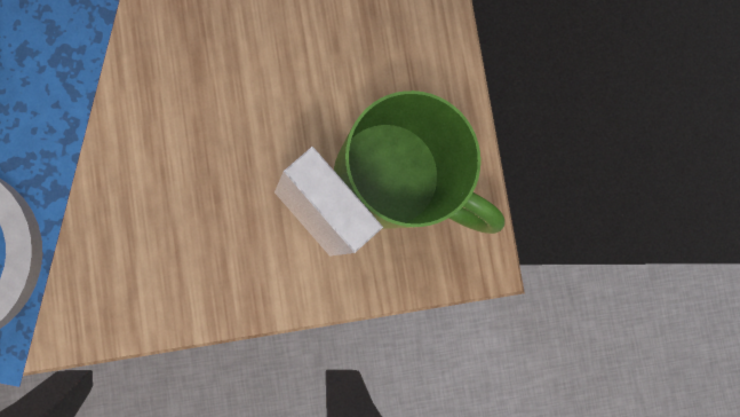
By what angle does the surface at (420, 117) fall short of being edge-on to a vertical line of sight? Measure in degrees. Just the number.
2
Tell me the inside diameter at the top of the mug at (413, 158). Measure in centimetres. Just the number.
7
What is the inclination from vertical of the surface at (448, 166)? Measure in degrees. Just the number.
2
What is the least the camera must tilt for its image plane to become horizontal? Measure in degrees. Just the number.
10
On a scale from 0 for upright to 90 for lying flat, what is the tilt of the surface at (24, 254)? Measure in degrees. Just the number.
88
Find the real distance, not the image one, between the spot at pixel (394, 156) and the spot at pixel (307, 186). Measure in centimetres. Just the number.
12
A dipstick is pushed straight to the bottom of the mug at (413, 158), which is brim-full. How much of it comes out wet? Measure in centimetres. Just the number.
7
